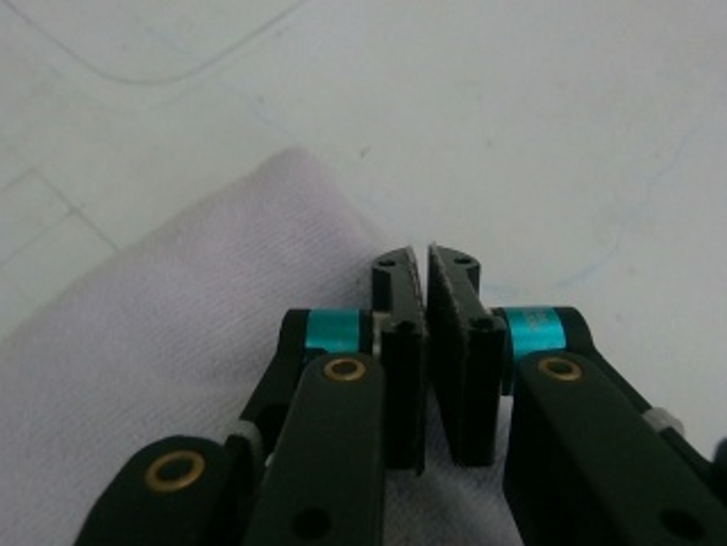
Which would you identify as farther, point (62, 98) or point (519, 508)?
point (62, 98)

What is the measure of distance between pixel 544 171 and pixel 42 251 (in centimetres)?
14.5

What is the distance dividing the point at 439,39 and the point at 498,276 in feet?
0.294

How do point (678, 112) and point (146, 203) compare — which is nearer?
point (146, 203)

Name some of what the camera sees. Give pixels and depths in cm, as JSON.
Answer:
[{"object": "folded pale lilac towel", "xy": [119, 342], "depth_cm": 10.1}]

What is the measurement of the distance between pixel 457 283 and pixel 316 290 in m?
0.038

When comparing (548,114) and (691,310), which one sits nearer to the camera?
(691,310)

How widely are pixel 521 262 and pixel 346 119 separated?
0.069 metres

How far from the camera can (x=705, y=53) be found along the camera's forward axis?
179mm

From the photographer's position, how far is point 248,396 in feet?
0.325

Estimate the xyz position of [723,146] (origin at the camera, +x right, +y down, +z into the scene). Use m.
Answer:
(0.120, -0.042, 0.162)

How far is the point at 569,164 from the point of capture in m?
0.154

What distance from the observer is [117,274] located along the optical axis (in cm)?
11.0

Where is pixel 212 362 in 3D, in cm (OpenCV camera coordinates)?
(-3.1, 1.9, 10.2)

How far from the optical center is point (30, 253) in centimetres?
13.0

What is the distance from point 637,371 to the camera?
0.129m

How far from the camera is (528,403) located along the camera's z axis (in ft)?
0.225

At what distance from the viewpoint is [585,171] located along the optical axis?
6.04 inches
